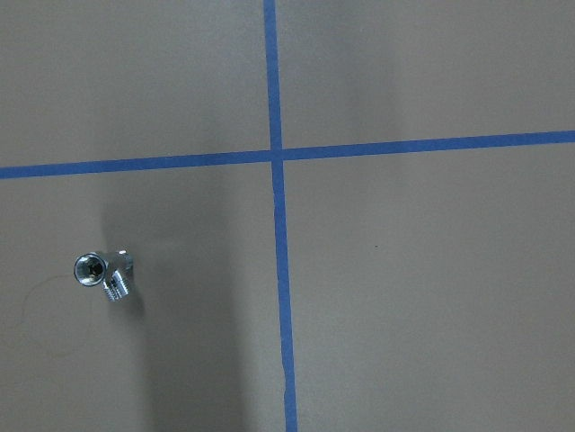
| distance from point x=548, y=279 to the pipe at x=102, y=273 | 0.370 m |
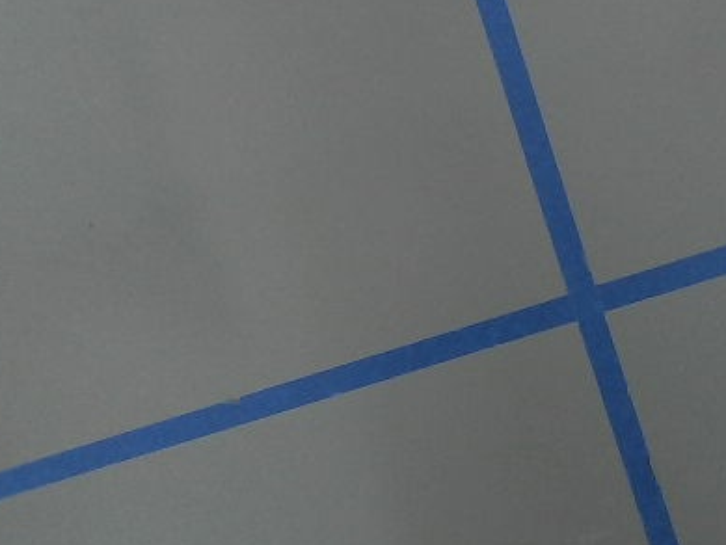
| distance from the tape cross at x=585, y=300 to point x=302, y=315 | 0.103 m |
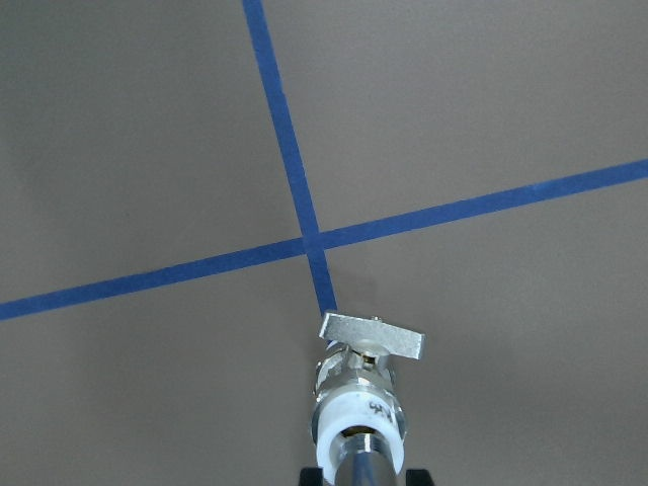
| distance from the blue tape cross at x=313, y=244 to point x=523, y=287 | 0.120 m |
